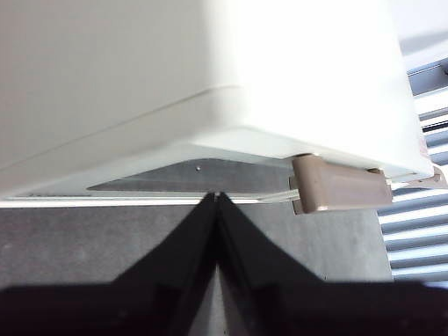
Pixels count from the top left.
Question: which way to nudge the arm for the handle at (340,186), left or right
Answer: Right

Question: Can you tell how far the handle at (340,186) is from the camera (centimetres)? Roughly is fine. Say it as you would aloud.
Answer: Twenty-one centimetres

